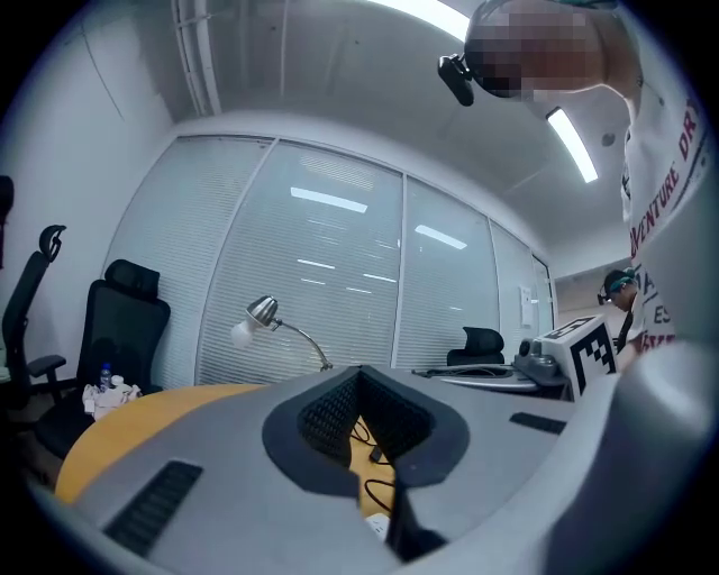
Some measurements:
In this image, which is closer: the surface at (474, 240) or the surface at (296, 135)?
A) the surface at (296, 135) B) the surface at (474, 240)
A) the surface at (296, 135)
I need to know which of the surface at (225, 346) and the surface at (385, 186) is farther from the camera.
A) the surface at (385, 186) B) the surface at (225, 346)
A) the surface at (385, 186)
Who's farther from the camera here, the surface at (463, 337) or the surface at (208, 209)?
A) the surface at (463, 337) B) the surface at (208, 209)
A) the surface at (463, 337)
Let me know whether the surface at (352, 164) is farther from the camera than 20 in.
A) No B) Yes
B) Yes
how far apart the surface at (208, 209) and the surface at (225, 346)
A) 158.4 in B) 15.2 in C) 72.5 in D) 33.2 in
D) 33.2 in
